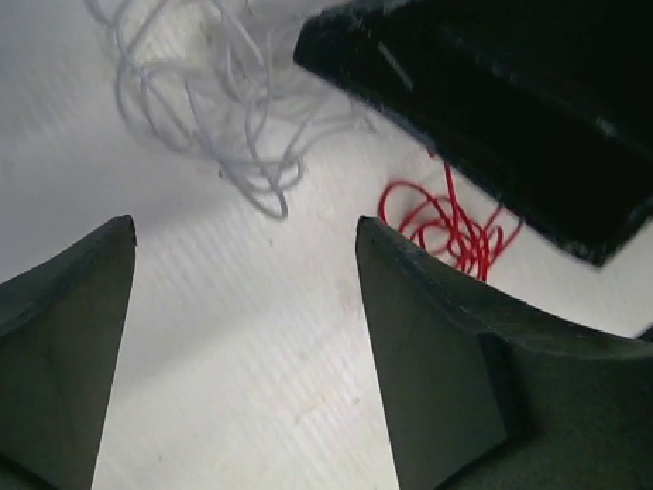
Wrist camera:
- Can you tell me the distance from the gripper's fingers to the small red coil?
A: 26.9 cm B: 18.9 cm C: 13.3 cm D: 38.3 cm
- C
